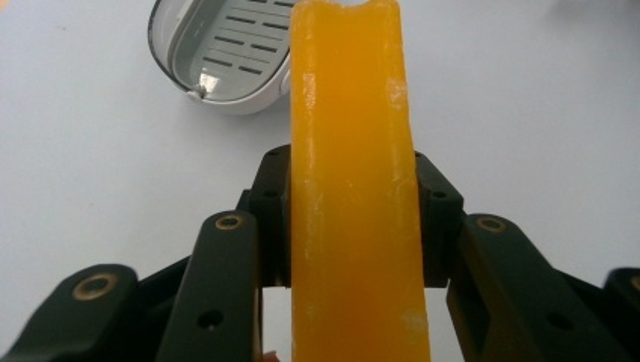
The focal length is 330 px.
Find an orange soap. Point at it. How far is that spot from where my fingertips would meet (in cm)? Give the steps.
Where the fingertips would meet: pixel (334, 167), depth ~ 10.8 cm
Orange soap: pixel (358, 315), depth ~ 7.8 cm
Ahead = object depth - fingertip depth = 7.8 - 10.8 = -3.0 cm
Right of the fingertips ~ 0.4 cm
Down from the fingertips ~ 3.7 cm
Distance = sqrt(ahead**2 + right**2 + down**2) = sqrt((-3.0)**2 + 0.4**2 + 3.7**2) = 4.8 cm
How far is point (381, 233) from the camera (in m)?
0.08
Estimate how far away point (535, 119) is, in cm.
22.5
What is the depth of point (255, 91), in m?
0.19
